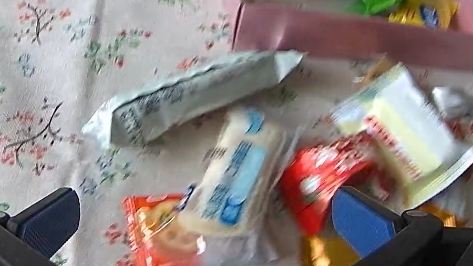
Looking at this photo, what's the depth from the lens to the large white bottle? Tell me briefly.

I don't see a large white bottle.

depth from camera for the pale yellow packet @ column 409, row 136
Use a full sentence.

The z-distance from the camera to the pale yellow packet @ column 409, row 136 is 0.223 m.

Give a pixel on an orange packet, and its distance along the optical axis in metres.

column 162, row 239, 0.178 m

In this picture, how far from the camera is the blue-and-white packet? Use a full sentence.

The distance between the lens and the blue-and-white packet is 0.191 m.

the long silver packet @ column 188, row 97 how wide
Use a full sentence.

Edge to edge, the long silver packet @ column 188, row 97 spans 0.028 m.

